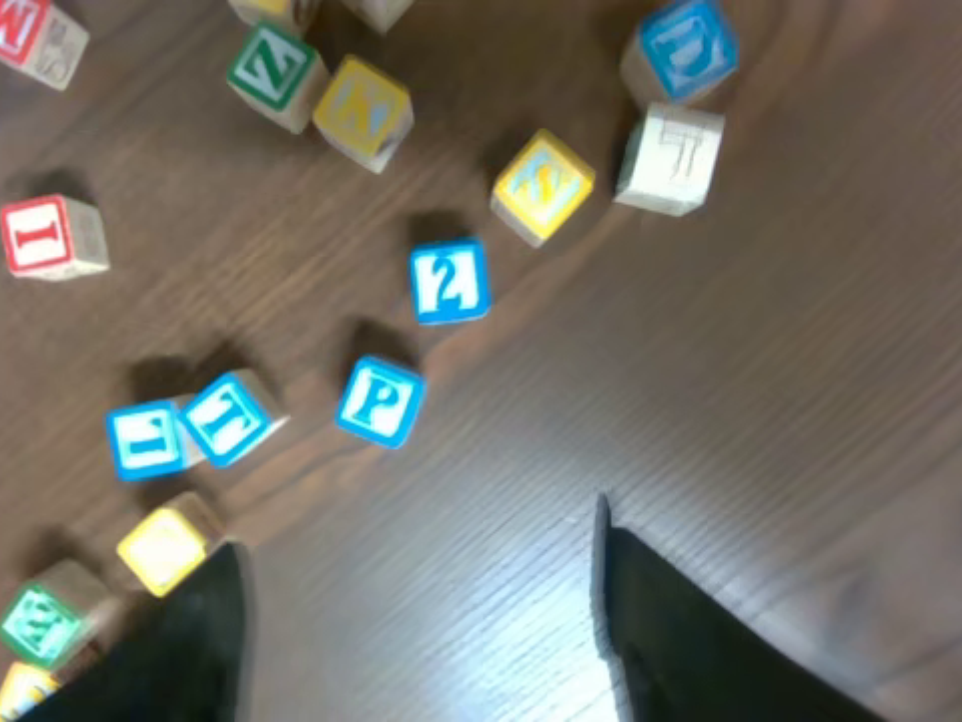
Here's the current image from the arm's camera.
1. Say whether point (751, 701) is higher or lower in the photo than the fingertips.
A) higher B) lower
B
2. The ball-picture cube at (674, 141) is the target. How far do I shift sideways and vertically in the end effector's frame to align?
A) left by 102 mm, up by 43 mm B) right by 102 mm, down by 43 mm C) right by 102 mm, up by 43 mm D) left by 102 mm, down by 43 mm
C
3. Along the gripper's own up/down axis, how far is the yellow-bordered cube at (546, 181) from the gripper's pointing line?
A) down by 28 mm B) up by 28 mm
B
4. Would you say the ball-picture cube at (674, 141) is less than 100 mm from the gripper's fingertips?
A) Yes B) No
B
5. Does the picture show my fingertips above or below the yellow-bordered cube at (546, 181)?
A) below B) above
A
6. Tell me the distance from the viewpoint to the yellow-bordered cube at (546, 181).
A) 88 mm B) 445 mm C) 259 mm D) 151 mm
C
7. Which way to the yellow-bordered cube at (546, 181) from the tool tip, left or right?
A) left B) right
B
